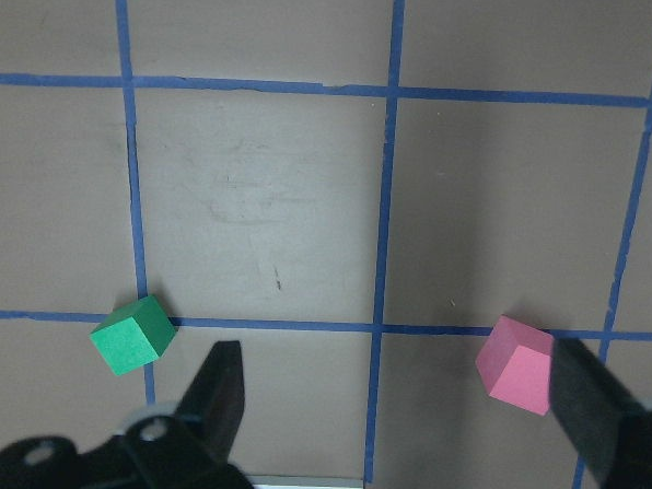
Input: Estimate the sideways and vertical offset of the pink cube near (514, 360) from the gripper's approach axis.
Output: Right: 12.5 cm, then down: 14.7 cm.
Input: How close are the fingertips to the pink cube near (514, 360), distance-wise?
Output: 34.8 cm.
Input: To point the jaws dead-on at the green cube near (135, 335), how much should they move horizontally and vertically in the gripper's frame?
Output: Left: 22.7 cm, then down: 12.8 cm.
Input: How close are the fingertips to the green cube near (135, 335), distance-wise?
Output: 39.2 cm.
